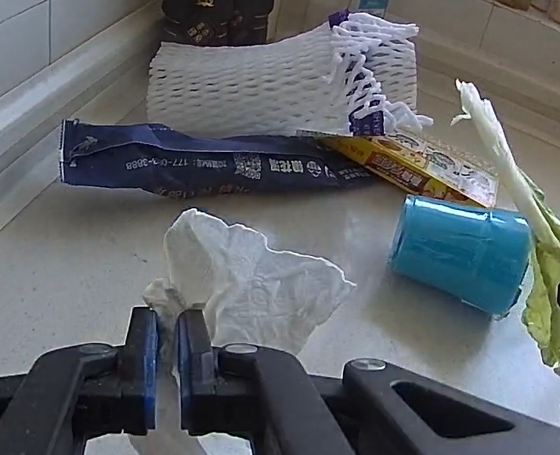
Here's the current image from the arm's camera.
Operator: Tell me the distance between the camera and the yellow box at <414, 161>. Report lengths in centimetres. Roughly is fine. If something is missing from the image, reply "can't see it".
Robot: 39
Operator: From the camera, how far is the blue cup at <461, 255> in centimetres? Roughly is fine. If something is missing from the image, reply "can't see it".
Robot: 31
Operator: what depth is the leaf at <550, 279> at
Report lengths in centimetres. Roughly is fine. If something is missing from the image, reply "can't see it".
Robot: 20
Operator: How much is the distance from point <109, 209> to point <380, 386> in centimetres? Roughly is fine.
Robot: 27
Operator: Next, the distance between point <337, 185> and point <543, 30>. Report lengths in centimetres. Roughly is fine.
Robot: 30
